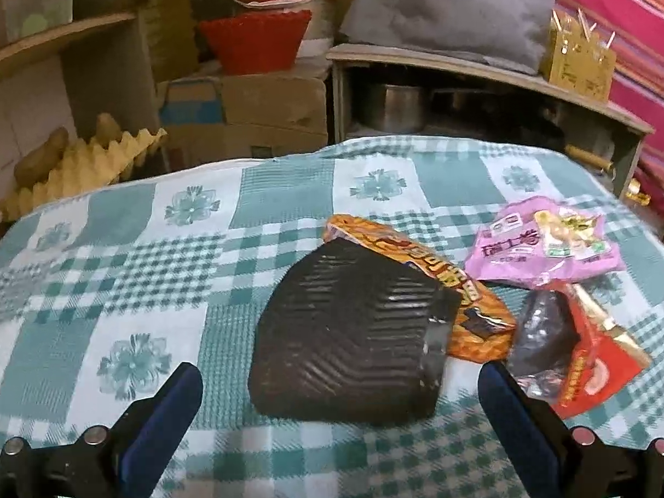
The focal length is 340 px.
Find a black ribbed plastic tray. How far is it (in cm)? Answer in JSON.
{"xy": [350, 344], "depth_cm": 12.3}
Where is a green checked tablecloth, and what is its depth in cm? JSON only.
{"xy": [130, 305], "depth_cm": 18.7}
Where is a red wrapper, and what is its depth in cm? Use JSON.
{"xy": [584, 360], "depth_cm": 11.3}
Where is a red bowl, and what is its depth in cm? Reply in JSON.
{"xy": [257, 36], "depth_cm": 51.5}
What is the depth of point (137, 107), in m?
0.54
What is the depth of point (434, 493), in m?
0.11
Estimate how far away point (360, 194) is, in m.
0.28
